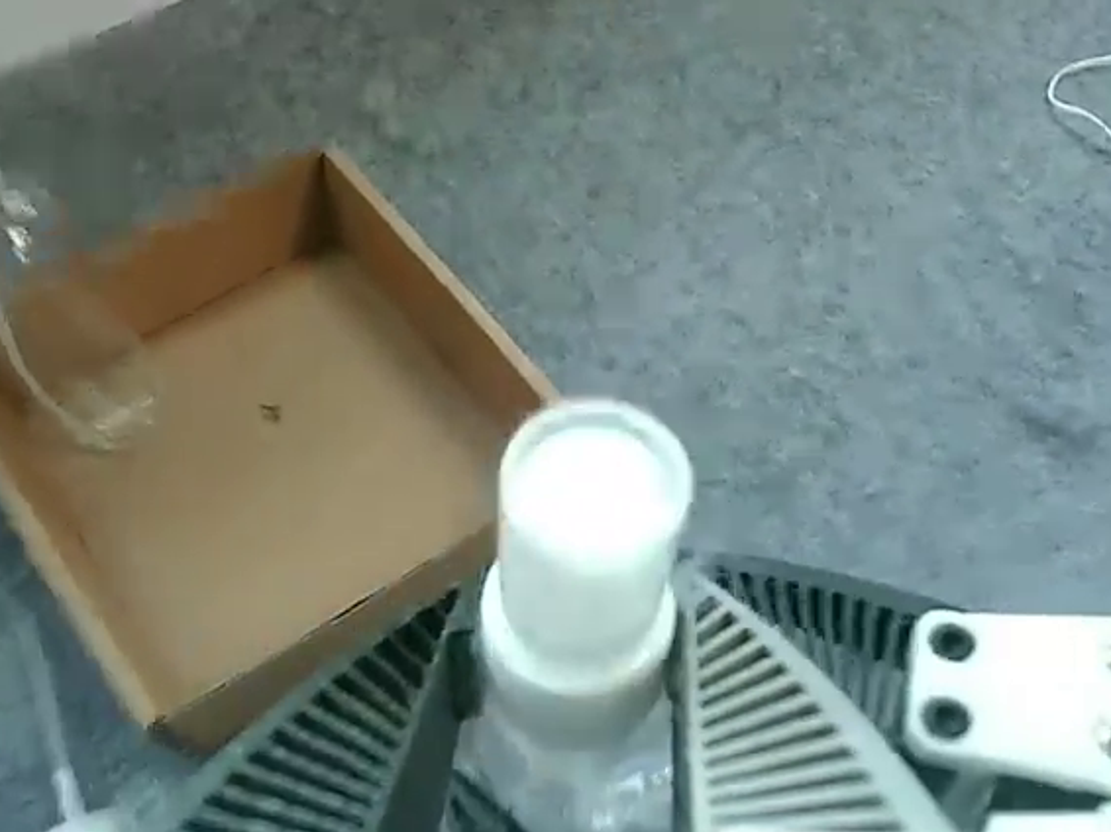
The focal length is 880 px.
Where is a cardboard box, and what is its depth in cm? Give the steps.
Location: (305, 499)
Edges: (41, 571), (470, 295)
Size in pixels = √((470 − 41)² + (571 − 295)²) = 510 px
Real size ≈ 15.7 cm
Distance = focal length × real size ÷ size in pixels = 880 × 15.7 ÷ 510 = 27.1 cm
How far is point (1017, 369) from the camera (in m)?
0.33
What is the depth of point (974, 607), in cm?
28.2
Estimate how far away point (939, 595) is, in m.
0.28
